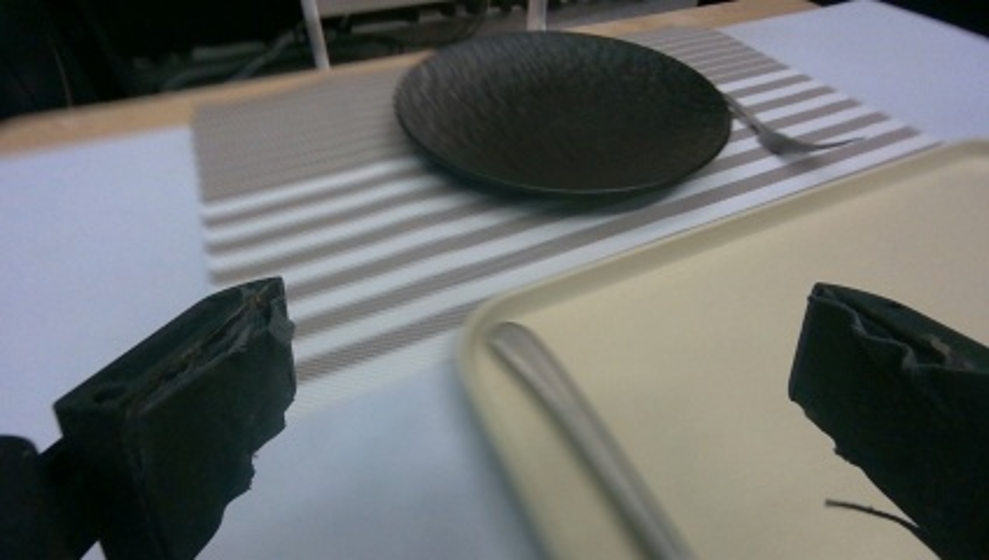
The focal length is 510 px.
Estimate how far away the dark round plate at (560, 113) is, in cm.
31.1
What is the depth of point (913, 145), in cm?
33.2
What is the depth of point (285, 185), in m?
0.289
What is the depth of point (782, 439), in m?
0.184
